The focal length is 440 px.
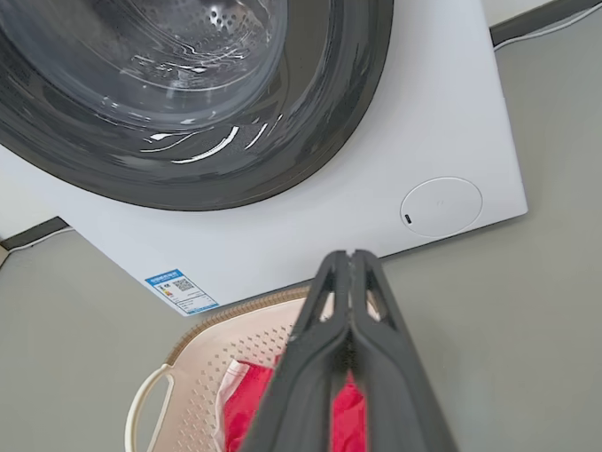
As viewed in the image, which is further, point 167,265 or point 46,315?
point 46,315

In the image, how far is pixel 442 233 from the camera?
0.640 m

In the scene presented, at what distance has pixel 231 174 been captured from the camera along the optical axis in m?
0.541

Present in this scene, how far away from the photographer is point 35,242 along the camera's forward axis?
1.605 metres

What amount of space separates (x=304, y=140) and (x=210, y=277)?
13.44 inches

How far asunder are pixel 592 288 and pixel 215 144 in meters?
0.490

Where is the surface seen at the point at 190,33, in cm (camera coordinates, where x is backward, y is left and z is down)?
(-50.6, 12.5, -21.9)

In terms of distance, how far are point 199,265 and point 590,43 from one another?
2.881ft

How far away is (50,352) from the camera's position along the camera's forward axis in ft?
3.446

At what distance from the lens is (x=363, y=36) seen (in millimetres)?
418

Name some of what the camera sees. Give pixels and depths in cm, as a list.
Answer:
- basket (189, 425): 56.0 cm

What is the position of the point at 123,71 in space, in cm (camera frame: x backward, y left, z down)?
(-53.6, 20.9, -18.3)

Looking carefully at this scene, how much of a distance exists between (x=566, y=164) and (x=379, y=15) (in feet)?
1.428

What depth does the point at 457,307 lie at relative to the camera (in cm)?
58.1

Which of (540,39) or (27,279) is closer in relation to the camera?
(540,39)

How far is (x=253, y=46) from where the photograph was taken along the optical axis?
48.7cm

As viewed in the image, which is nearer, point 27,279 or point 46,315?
point 46,315

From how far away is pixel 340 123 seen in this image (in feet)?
1.580
